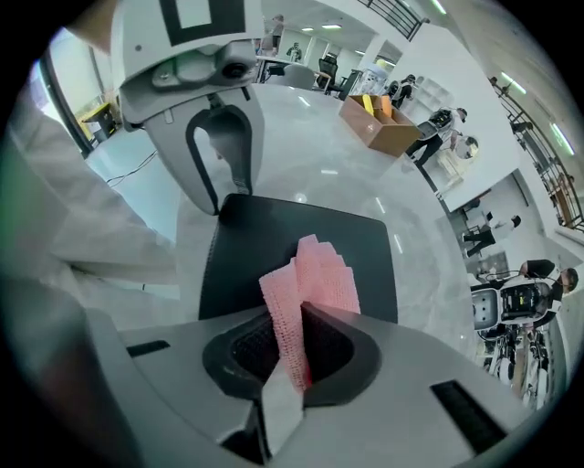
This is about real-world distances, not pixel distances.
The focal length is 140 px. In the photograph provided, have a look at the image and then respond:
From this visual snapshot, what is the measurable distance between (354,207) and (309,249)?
0.386ft

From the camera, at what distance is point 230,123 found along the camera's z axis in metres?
0.105

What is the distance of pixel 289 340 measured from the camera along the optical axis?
79mm

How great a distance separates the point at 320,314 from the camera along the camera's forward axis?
3.24 inches

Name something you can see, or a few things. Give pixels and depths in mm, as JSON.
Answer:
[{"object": "open cardboard box", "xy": [381, 127], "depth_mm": 264}, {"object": "cloth", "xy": [320, 273], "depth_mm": 128}, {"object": "dark cover", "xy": [261, 233], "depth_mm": 142}]

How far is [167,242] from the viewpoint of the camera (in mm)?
116

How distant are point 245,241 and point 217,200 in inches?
1.91

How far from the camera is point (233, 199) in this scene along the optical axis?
147mm

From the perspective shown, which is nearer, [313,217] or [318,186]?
[313,217]

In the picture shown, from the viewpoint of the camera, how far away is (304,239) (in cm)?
14.4

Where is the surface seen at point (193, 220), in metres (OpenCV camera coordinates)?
(-0.111, -0.016, 0.132)

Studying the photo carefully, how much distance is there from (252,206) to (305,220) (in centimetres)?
6.3

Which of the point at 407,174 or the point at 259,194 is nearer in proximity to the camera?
the point at 259,194

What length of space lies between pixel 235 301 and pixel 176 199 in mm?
138

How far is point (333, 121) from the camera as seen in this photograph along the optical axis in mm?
318

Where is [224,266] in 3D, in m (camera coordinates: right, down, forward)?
(-0.066, 0.030, 0.122)

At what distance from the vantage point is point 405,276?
183mm

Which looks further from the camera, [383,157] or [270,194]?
[383,157]
